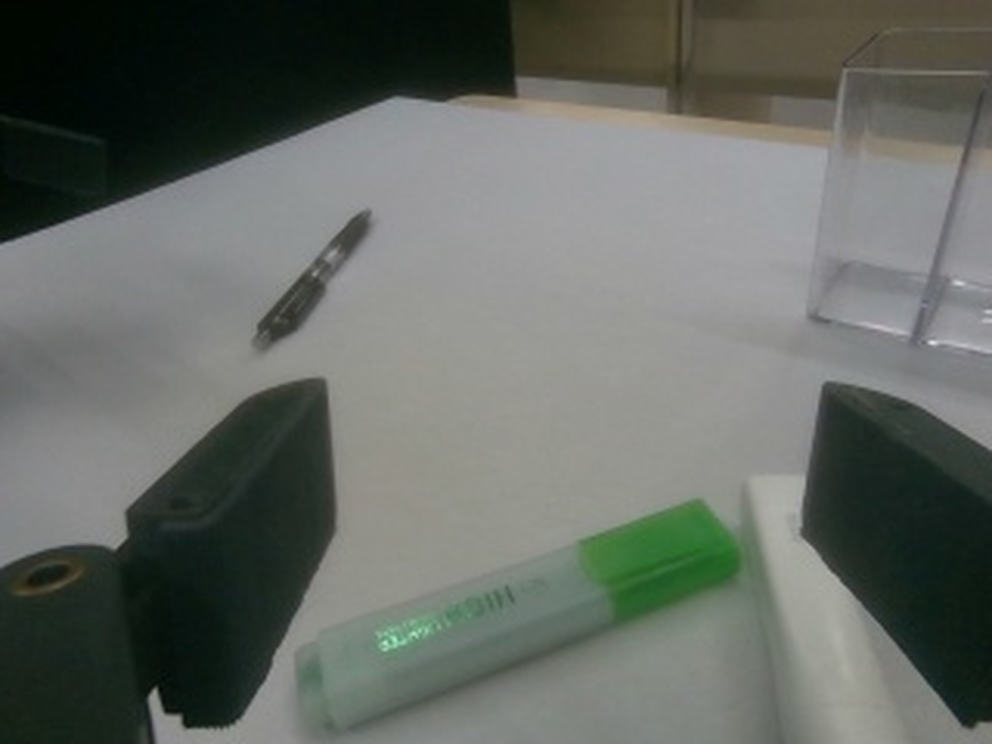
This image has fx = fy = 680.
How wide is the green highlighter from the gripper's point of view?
23mm
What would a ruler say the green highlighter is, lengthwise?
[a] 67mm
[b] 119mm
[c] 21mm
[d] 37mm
[b]
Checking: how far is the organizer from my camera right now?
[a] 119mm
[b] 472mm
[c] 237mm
[c]
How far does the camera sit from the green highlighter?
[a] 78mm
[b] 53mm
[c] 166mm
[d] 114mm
[c]
